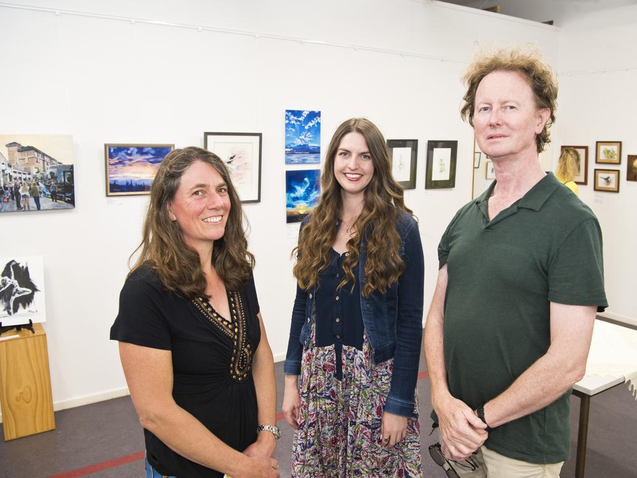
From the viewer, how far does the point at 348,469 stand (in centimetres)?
215

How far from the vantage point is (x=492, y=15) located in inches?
231

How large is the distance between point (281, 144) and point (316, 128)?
1.31ft

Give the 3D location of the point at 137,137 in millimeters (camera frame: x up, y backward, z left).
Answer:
(805, -3980, 1431)

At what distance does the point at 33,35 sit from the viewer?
3502 millimetres

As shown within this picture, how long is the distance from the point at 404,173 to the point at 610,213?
274 cm

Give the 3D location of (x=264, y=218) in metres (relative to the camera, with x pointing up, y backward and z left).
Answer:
(0.19, -4.67, 0.50)

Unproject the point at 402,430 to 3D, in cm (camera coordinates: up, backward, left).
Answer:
(-79, -207, -34)

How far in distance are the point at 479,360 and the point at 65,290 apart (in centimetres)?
330

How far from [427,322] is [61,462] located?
105 inches

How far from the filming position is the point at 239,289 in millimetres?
1790

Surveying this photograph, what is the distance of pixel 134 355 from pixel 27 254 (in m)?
2.79

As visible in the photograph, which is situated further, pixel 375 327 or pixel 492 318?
pixel 375 327

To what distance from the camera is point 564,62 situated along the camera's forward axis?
6559mm

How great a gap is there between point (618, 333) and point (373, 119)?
3.02 metres

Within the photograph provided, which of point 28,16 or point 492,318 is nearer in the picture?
point 492,318

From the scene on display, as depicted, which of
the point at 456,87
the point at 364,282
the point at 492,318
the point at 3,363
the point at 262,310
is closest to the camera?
the point at 492,318

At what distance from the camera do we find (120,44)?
12.5ft

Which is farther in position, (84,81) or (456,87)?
(456,87)

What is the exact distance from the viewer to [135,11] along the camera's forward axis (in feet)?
12.5

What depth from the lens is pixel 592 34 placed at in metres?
6.16

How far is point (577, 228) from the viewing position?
59.9 inches

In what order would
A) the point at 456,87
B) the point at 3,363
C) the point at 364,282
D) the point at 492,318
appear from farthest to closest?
the point at 456,87
the point at 3,363
the point at 364,282
the point at 492,318
